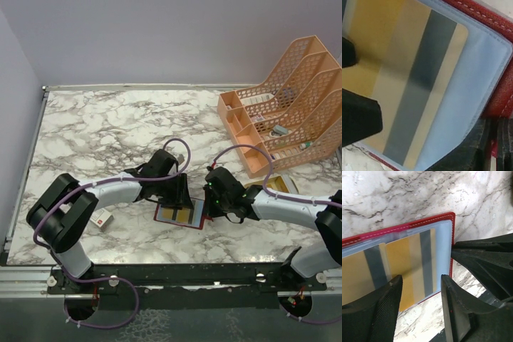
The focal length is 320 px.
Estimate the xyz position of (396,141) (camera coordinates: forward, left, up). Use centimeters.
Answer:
(17.4, 1.5, -2.9)

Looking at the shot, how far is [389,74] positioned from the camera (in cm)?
16.1

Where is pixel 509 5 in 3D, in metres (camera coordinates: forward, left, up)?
(0.130, -0.034, 0.034)

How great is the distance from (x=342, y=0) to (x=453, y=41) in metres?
0.056

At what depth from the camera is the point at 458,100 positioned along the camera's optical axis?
0.150 m

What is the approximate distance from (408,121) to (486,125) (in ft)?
0.159

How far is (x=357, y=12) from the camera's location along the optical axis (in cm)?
15.8

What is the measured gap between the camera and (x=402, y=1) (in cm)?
14.7

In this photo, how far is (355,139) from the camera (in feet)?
0.437

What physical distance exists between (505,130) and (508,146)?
0.073ft

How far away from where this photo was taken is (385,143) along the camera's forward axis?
17.8cm

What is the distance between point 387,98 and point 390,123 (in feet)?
0.043

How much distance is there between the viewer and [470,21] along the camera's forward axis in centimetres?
13.7

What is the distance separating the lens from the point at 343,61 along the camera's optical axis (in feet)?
0.536

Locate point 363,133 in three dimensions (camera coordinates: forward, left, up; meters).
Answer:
(0.133, 0.024, -0.018)

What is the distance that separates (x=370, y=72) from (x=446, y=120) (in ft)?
0.142

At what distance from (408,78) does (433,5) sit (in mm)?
37

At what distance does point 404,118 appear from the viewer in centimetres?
16.6
